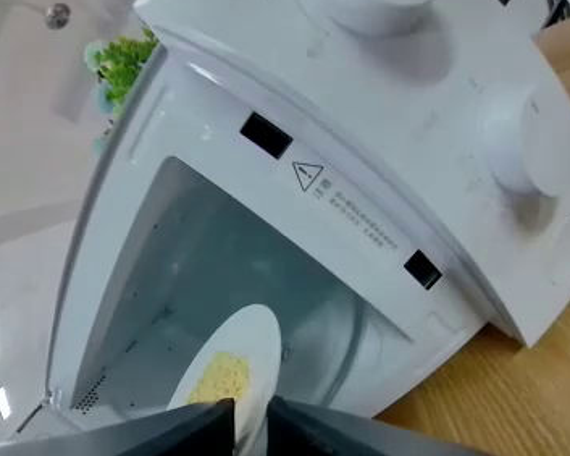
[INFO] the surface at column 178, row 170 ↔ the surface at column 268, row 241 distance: 26.7 cm.
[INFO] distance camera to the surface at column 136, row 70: 21.7 cm.
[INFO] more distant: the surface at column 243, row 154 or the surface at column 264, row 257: The surface at column 264, row 257.
